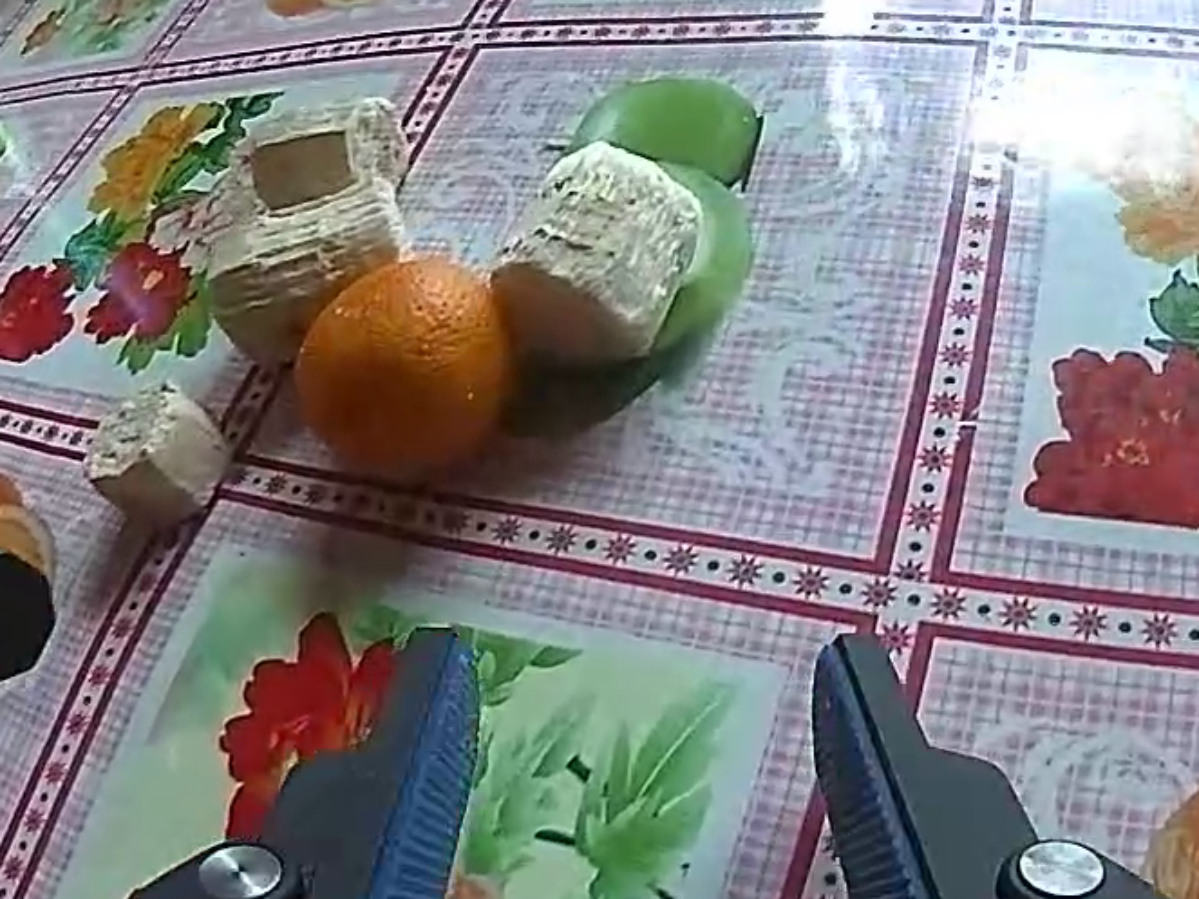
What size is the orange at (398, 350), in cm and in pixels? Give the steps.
Real size ~ 3.2 cm
Edges: (372, 271), (438, 468)
Apparent size = sqrt((438 - 372)**2 + (468 - 271)**2) = 208 px
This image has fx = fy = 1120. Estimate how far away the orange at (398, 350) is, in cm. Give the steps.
Distance = focal length * real size / apparent size = 1120 * 3.2 / 208 = 17.2 cm
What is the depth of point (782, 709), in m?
0.139
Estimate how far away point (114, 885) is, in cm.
14.5
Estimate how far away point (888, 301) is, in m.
0.175
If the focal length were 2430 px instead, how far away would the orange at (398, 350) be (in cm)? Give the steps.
Distance = focal length * real size / apparent size = 2430 * 3.2 / 208 = 37.4 cm
